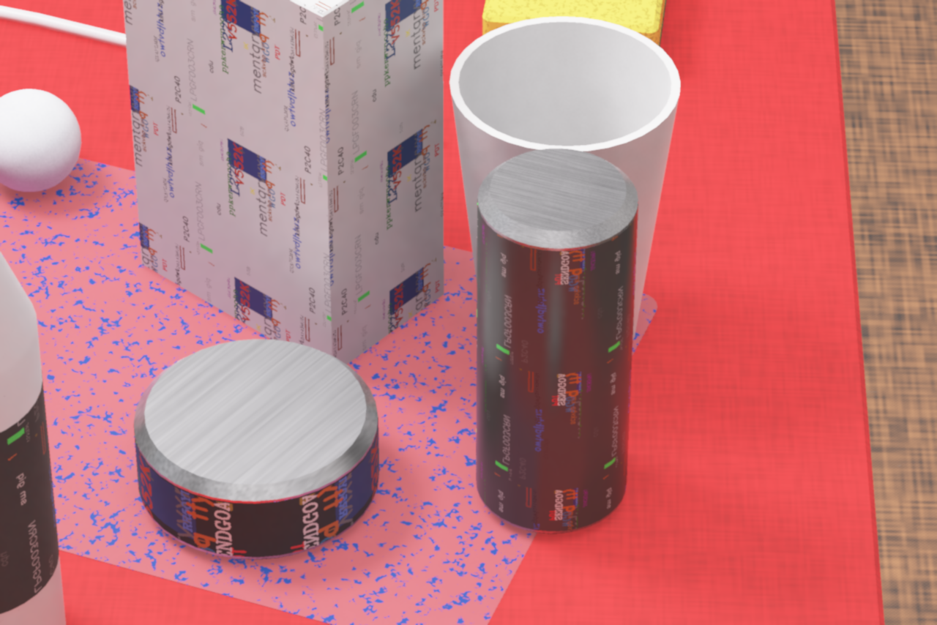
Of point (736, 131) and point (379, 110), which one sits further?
point (736, 131)

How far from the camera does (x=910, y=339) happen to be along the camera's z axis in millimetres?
2658

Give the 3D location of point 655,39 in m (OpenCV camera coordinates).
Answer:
(0.075, -0.110, 1.441)

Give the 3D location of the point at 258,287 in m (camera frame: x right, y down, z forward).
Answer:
(-0.077, -0.009, 1.313)

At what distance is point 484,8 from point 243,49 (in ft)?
0.861

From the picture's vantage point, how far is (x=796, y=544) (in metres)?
1.240

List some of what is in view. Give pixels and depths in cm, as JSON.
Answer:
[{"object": "ball", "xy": [36, 140], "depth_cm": 136.7}]

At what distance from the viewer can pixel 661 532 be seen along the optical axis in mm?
1245

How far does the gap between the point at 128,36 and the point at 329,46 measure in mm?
105

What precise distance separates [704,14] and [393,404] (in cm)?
27.9

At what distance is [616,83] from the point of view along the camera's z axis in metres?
1.295

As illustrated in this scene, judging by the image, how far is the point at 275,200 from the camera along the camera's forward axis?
1.278 m

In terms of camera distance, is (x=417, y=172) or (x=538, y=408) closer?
(x=538, y=408)

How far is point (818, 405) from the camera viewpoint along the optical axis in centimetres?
129.7

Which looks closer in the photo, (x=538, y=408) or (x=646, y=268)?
(x=538, y=408)

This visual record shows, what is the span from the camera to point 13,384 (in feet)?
3.624

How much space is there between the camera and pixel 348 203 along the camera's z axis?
1.268 meters

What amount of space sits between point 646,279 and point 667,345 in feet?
0.129
